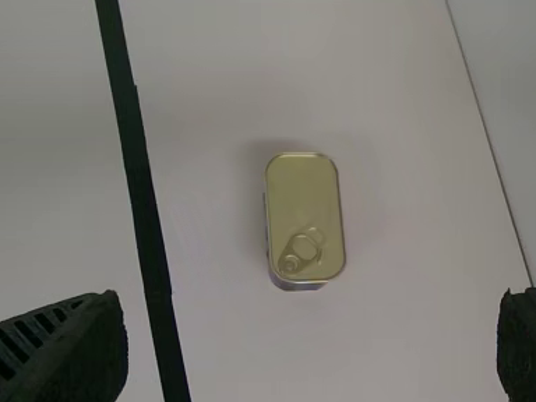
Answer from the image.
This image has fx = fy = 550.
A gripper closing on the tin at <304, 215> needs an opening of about 5.7 centimeters.
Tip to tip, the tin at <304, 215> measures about 10.4 centimeters.
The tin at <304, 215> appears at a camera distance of 40.7 centimeters.
